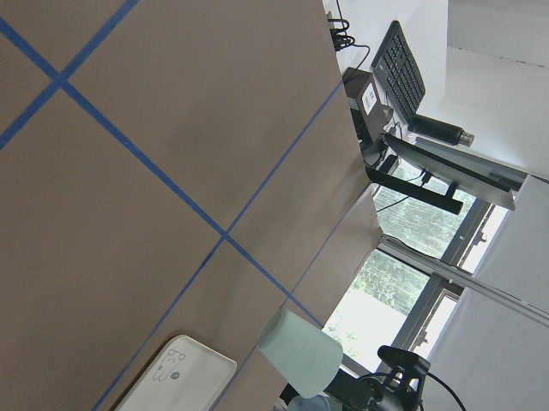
Is point (310, 332) farther from the camera than point (449, 134), or is it the other way around? Point (449, 134)
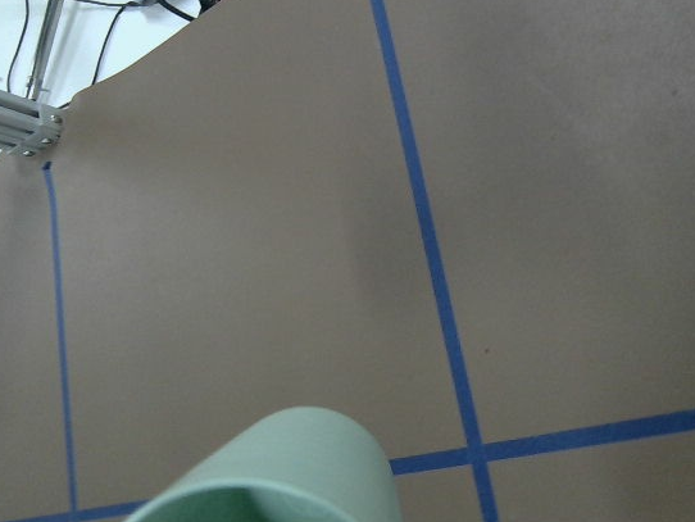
Is point (267, 381) farther from the camera than point (598, 90), or is it the other way around? Point (267, 381)
